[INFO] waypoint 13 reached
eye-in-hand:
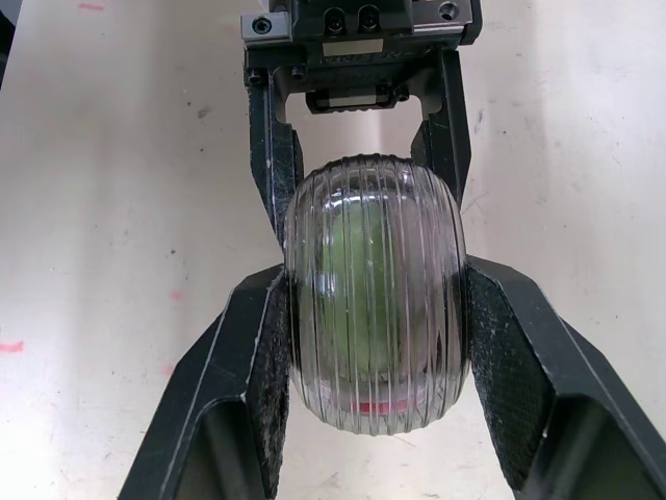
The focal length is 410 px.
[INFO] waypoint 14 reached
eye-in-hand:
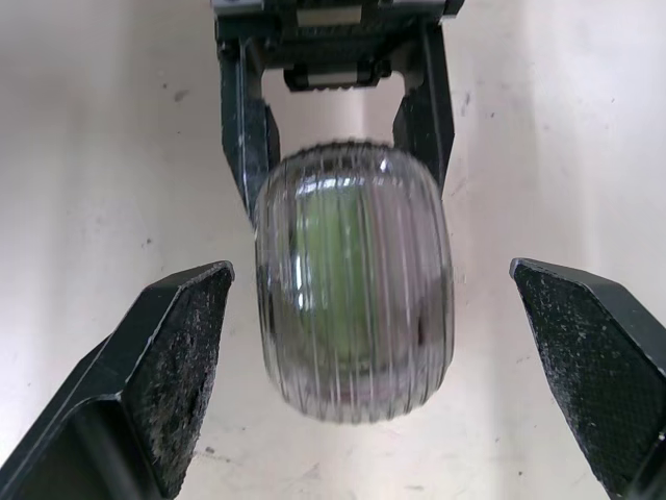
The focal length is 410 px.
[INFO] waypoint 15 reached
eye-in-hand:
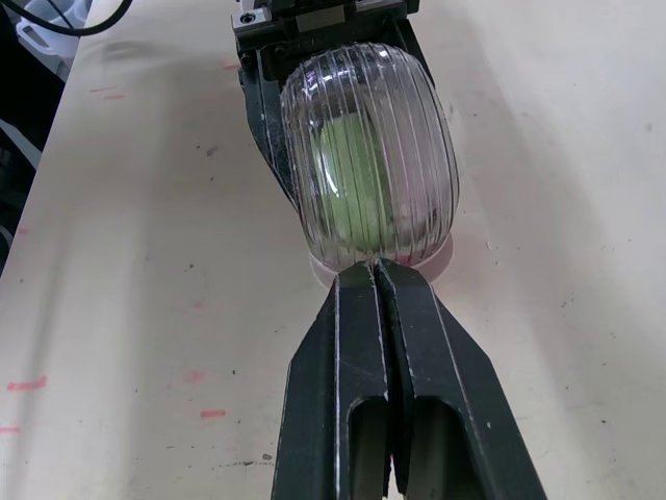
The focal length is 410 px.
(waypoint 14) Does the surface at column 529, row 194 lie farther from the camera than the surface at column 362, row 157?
Yes.
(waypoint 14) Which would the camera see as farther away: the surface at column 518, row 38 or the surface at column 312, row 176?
The surface at column 518, row 38.
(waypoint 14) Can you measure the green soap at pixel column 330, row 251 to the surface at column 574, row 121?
About 172 millimeters.
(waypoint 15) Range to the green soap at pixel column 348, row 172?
About 111 millimeters.
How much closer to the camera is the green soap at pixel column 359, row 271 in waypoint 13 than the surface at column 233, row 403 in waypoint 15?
91 millimeters.
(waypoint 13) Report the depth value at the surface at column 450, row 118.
About 127 millimeters.
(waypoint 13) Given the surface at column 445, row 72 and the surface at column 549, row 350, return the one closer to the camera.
The surface at column 549, row 350.
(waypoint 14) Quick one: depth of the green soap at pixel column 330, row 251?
About 85 millimeters.
